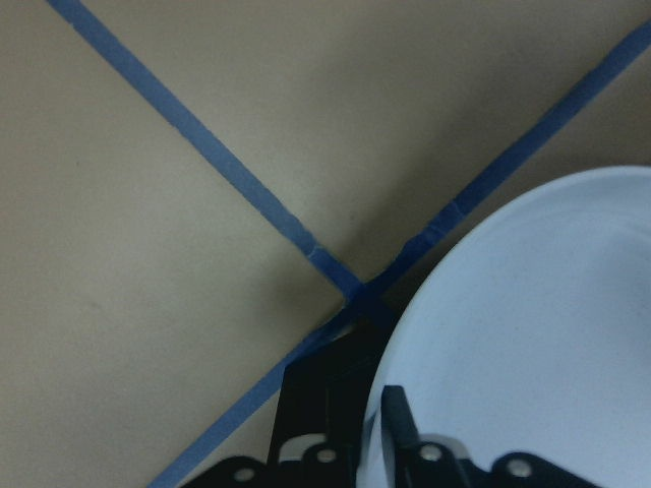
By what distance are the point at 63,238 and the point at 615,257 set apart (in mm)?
238

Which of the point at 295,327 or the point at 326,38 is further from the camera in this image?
the point at 295,327

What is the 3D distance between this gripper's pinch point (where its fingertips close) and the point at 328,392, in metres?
0.026

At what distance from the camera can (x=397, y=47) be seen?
19.4 cm

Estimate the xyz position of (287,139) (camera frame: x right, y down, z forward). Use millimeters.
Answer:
(-17, -45, 201)

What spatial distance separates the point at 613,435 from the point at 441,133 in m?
0.152

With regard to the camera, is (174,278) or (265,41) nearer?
(265,41)

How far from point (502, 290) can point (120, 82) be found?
0.594ft

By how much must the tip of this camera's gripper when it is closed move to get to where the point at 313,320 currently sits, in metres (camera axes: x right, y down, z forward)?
(-0.019, -0.023, 0.057)

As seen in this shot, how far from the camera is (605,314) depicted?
0.202 m

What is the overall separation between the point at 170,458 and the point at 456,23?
23.7cm

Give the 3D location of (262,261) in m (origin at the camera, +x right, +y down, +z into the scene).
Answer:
(-0.029, 0.007, 0.212)

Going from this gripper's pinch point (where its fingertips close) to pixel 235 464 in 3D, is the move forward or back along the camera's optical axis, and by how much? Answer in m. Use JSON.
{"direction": "back", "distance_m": 0.053}

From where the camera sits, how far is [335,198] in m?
0.206

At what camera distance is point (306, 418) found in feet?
0.571

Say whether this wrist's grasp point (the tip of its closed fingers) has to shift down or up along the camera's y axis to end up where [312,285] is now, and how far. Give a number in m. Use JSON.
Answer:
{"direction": "up", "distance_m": 0.040}

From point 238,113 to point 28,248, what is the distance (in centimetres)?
11.2

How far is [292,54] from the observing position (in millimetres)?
194

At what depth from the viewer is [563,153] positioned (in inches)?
7.97

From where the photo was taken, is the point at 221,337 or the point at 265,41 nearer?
the point at 265,41

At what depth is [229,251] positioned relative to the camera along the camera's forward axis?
0.211 meters

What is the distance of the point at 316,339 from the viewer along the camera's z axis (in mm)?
219

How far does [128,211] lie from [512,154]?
0.168m

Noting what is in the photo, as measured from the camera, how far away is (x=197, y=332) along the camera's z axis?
0.219 meters

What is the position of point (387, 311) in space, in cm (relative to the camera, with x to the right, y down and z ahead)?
(2.7, 3.0, 21.6)
